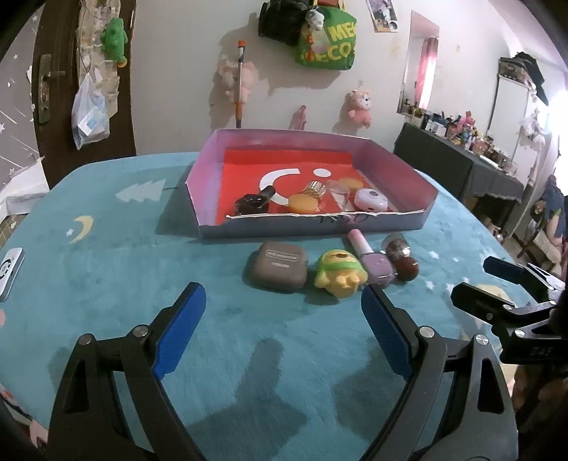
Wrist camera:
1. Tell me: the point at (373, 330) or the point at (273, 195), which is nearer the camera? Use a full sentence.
Looking at the point at (373, 330) and the point at (273, 195), what sits nearer the lens is the point at (373, 330).
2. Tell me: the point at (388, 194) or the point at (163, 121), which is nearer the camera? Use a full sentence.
Looking at the point at (388, 194) and the point at (163, 121), what sits nearer the lens is the point at (388, 194).
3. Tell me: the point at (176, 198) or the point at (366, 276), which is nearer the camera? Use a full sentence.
Looking at the point at (176, 198) and the point at (366, 276), what sits nearer the lens is the point at (366, 276).
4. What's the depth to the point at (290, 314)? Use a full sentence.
Along the camera's viewing axis, the point at (290, 314) is 17.0 cm out.
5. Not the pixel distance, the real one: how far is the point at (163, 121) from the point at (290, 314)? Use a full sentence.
A straight line from the point at (163, 121) to the point at (290, 314) would be 135.1 cm long.
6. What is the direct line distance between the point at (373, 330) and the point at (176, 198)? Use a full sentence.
The straight-line distance between the point at (373, 330) and the point at (176, 198) is 29.4 cm.
